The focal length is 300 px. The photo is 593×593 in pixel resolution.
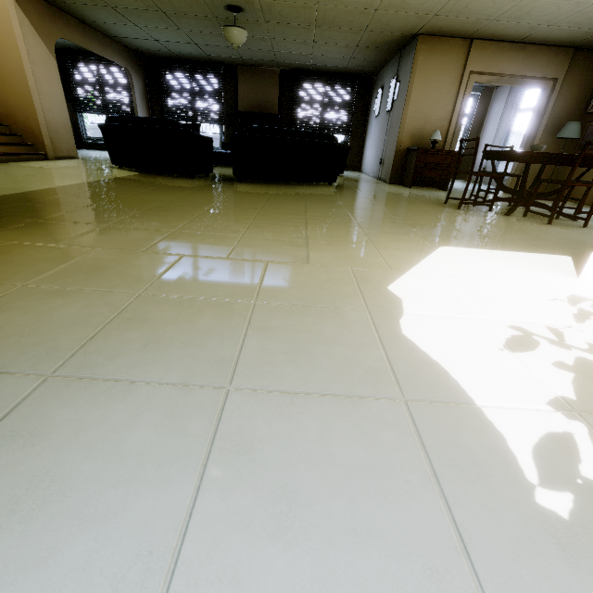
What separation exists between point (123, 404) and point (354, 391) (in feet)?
2.03

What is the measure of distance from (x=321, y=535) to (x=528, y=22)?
7.85 metres

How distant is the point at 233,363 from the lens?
931 mm

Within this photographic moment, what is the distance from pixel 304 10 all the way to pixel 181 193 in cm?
440

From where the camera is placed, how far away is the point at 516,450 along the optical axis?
0.72 meters

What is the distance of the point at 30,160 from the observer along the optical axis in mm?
5715

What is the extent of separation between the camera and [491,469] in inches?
26.5

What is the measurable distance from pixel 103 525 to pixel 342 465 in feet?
1.52

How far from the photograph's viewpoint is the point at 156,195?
11.3 feet

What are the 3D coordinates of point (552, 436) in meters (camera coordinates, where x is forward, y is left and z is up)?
(0.77, -0.66, -0.36)

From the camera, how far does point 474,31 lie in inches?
220

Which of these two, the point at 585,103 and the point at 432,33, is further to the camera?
the point at 585,103

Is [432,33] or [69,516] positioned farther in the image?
[432,33]

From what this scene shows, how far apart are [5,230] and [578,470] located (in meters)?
2.96

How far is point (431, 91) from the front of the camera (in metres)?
6.27

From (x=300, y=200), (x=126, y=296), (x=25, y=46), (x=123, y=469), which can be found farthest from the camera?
(x=25, y=46)

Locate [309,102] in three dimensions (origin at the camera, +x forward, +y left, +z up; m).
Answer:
(9.70, -0.41, 6.35)

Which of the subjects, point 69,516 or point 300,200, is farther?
point 300,200

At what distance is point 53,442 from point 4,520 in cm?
15

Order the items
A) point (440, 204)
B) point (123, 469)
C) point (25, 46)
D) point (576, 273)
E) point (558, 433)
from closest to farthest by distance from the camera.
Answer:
point (123, 469) → point (558, 433) → point (576, 273) → point (440, 204) → point (25, 46)

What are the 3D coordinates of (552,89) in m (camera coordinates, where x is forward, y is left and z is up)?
(6.22, -5.37, 4.34)

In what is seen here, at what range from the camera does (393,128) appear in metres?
7.06

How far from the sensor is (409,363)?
996 millimetres
